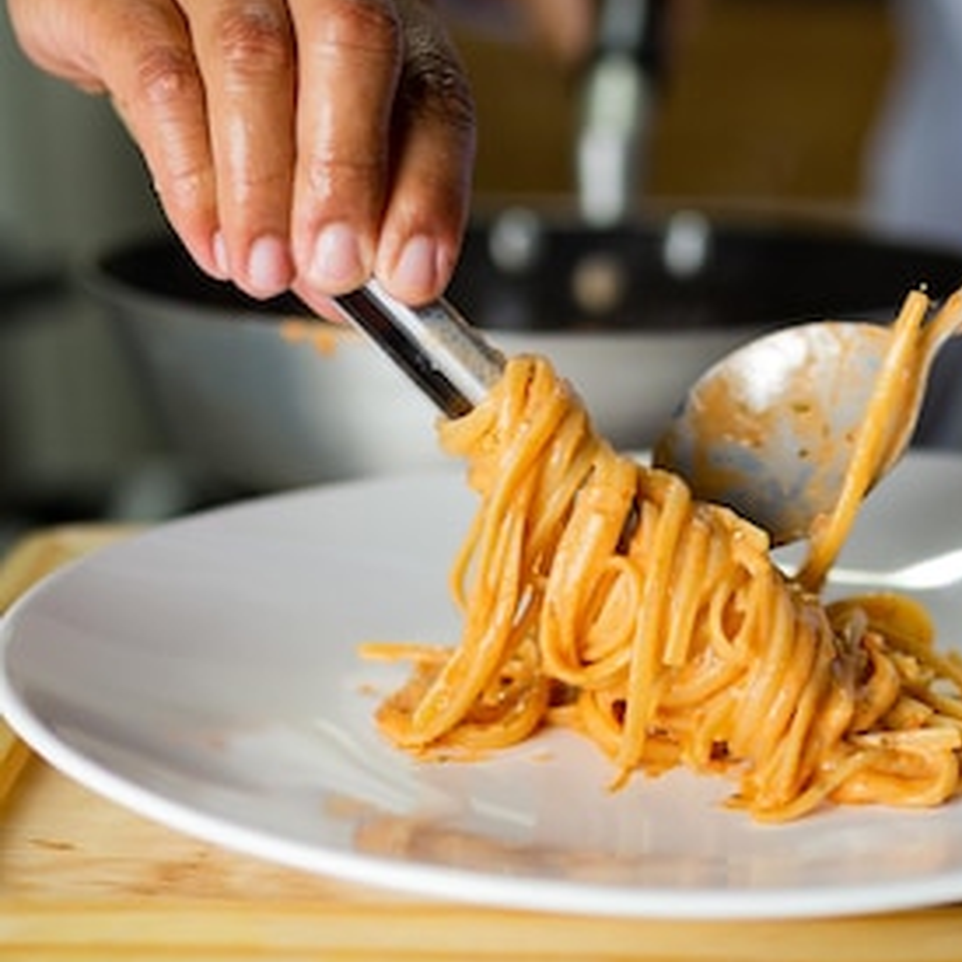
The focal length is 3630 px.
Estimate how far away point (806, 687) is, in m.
0.726
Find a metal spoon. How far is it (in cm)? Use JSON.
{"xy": [837, 365], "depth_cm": 80.1}
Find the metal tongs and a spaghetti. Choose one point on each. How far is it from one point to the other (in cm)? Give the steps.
Metal tongs: pixel (428, 344), depth ≈ 75.3 cm
Spaghetti: pixel (680, 624), depth ≈ 74.7 cm
Difference in the image plane ≈ 7.8 cm
Depth difference = 75.3 - 74.7 = 0.6 cm
Distance = √(difference in the image plane² + depth difference²) = √(7.8² + 0.6²) = 7.8 cm
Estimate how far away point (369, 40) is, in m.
0.717
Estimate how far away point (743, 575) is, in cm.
76.0
